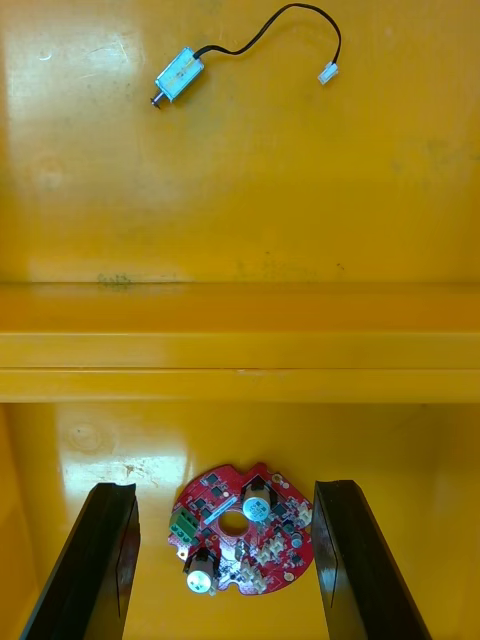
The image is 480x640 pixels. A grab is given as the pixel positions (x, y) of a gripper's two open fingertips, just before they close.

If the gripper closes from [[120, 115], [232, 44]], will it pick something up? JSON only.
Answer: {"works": true}

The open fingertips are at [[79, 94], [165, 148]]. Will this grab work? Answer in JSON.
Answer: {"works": false, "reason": "misses"}

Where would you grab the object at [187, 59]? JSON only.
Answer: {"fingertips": [[151, 52], [200, 114]]}

